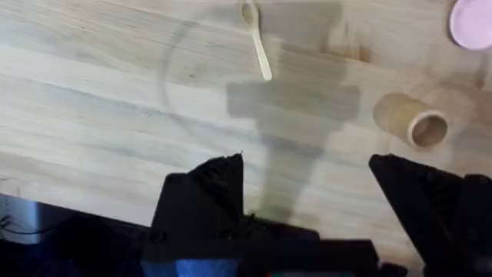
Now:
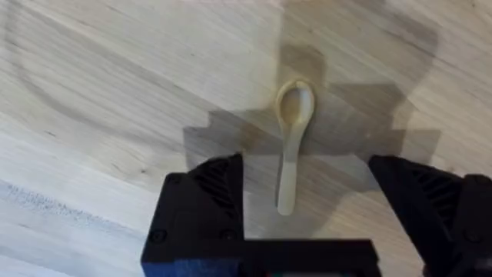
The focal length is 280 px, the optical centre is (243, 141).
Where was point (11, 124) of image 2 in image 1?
[131, 67]
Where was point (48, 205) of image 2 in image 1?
[151, 113]
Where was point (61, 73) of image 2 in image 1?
[149, 34]
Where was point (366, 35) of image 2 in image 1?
out of view
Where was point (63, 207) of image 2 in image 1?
[158, 112]
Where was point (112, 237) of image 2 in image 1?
[184, 127]
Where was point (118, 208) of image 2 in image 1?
[184, 104]
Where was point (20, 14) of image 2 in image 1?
[132, 12]
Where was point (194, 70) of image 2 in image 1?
[202, 13]
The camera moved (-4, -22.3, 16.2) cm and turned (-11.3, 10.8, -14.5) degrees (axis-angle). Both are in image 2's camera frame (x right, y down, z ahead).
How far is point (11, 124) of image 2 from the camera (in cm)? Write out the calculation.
Same point in image 1: (131, 67)
Lens distortion: small
Without the rotation = (131, 67) rotated by (11.3, -10.8, 14.5) degrees = (86, -46)
Shift in y = -46 - 124 = -170 px
Pixels from centre = -46 - 141 = -187 px
Depth = (focal length * move down - pixels from centre * move ahead) / shift = (280 * (-22.3) - (-187) * 16.2) / (-170) = (-6244 - (-3029.4)) / (-170) = -3214.6 / (-170) = 18.9 cm
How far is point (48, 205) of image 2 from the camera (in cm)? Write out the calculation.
Same point in image 1: (151, 113)
Lens distortion: small
Without the rotation = (151, 113) rotated by (11.3, -10.8, 14.5) degrees = (101, 18)
Shift in y = 18 - 205 = -187 px
Pixels from centre = 18 - 141 = -123 px
Depth = (focal length * move down - pixels from centre * move ahead) / shift = (280 * (-22.3) - (-123) * 16.2) / (-187) = (-6244 - (-1992.6)) / (-187) = -4251.4 / (-187) = 22.7 cm
